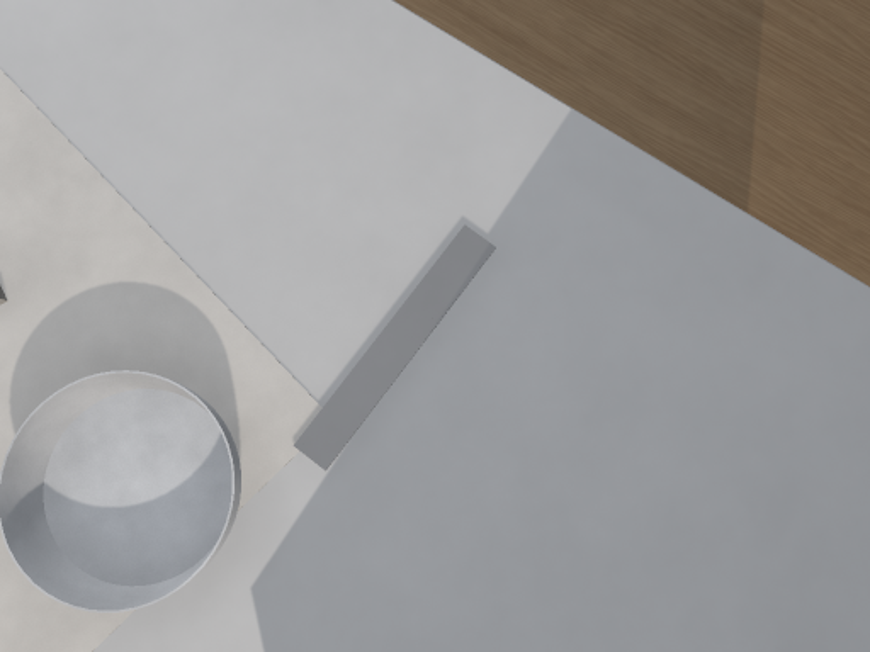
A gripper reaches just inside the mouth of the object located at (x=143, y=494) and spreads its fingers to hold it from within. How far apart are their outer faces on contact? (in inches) 5
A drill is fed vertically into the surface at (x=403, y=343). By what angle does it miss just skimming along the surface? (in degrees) 90
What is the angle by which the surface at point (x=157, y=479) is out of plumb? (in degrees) 90
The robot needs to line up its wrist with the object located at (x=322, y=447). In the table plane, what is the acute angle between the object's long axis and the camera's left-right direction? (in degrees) 53
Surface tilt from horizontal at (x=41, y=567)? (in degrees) 83
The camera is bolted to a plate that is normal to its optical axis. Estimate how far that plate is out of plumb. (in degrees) 80
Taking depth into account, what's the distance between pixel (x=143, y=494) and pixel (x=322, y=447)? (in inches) 5
